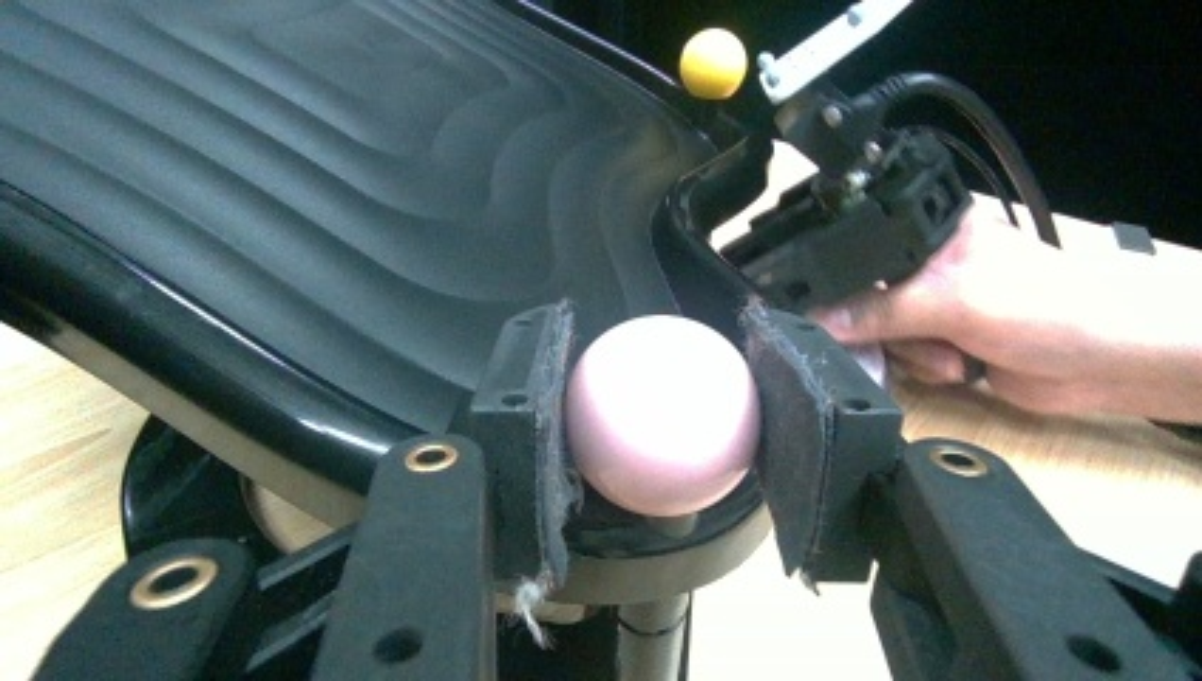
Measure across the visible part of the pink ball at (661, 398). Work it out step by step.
True span: about 3.2 cm
Opposite edges: (661, 316), (661, 515)
Span in the image = 515 - 316 = 199 px
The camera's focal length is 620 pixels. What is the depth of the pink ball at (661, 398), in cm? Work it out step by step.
Depth = focal length * true span / span in the image = 620 * 3.2 / 199 = 10.0 cm
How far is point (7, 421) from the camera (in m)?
0.28
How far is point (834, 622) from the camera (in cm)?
20.5
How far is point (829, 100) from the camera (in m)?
0.21
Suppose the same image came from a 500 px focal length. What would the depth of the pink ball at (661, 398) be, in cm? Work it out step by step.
Depth = focal length * true span / span in the image = 500 * 3.2 / 199 = 8.0 cm
